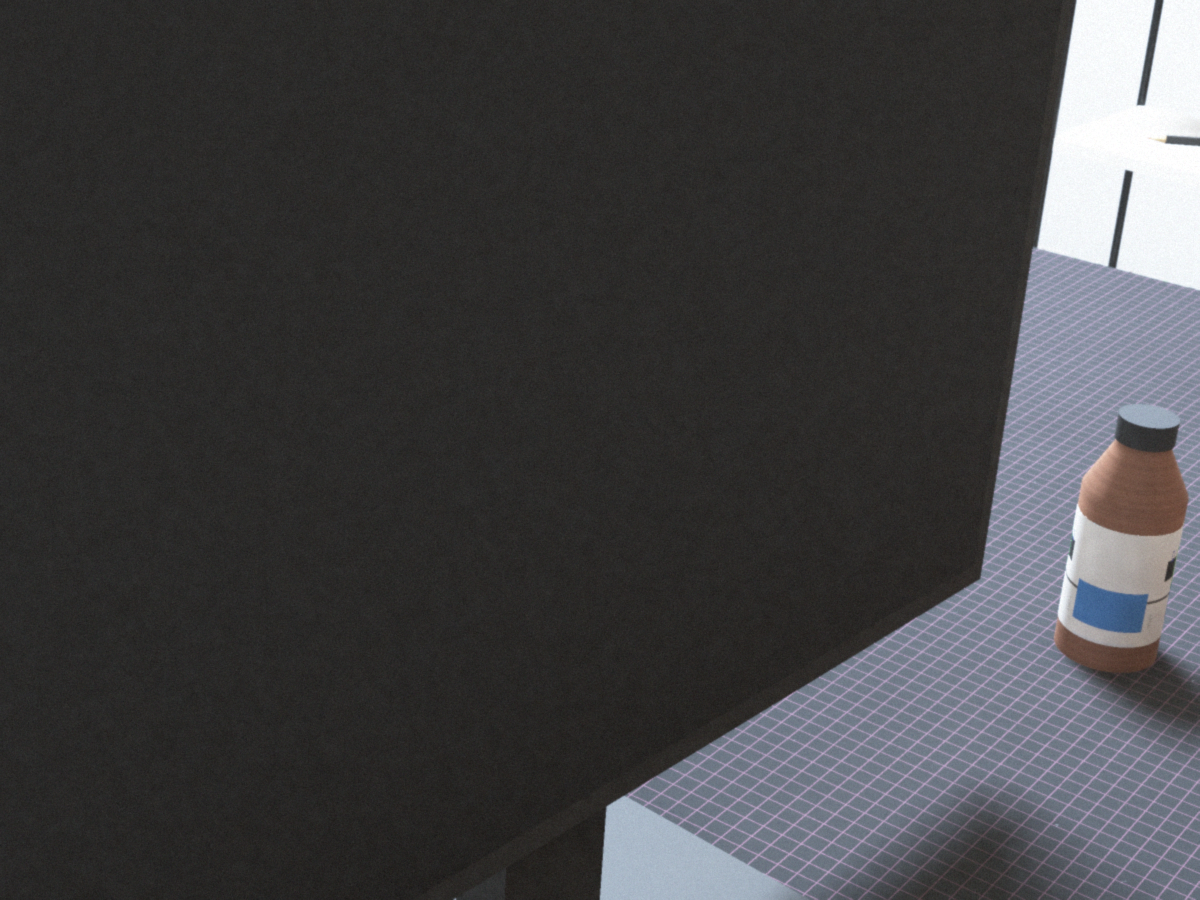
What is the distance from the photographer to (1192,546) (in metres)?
1.138

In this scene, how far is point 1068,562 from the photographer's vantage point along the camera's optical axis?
100.5 cm

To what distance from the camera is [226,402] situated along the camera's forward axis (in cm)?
51.6

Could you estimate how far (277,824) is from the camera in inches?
23.09

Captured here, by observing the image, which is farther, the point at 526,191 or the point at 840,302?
the point at 840,302

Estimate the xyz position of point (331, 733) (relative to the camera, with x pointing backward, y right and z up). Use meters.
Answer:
(-0.592, -0.082, -0.086)

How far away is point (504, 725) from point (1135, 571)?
438 mm

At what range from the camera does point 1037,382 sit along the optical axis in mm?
1358

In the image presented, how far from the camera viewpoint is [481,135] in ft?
1.828

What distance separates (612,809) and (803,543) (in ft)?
0.527

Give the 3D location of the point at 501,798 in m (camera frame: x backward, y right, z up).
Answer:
(-0.671, -0.034, -0.120)

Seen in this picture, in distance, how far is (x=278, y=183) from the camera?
50.5 centimetres

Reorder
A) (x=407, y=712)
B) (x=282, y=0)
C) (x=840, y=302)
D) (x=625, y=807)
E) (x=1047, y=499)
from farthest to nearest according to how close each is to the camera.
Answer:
(x=1047, y=499) → (x=625, y=807) → (x=840, y=302) → (x=407, y=712) → (x=282, y=0)

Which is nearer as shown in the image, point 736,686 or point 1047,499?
point 736,686

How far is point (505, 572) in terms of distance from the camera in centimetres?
63.2

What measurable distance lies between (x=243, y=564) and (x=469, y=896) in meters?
0.234

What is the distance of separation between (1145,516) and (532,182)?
19.41 inches

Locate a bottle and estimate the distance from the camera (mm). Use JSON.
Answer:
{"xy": [1124, 546], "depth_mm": 971}
